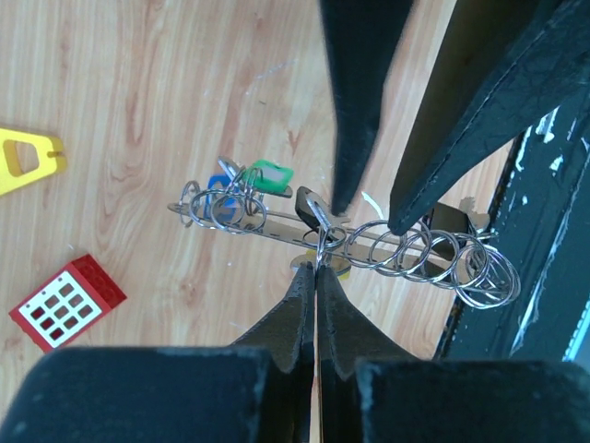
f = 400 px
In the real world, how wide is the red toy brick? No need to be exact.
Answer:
6cm
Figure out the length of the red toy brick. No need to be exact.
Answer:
10cm
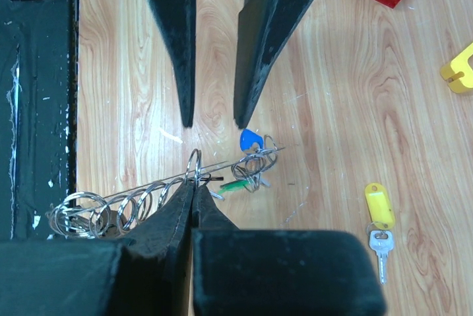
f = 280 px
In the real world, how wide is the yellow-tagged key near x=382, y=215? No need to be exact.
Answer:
2cm
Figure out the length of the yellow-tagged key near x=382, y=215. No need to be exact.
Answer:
5cm
